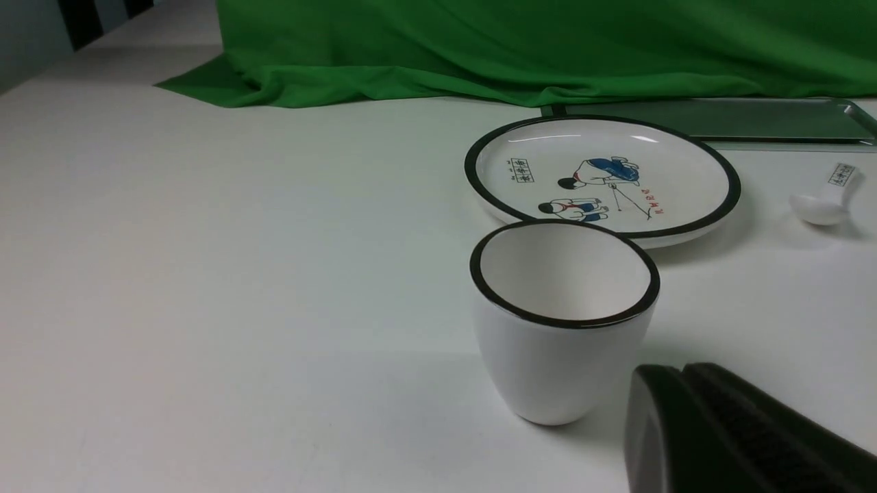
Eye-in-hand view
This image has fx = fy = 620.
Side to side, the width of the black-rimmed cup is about 7.1 centimeters.
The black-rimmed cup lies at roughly 23.0 centimeters from the camera.
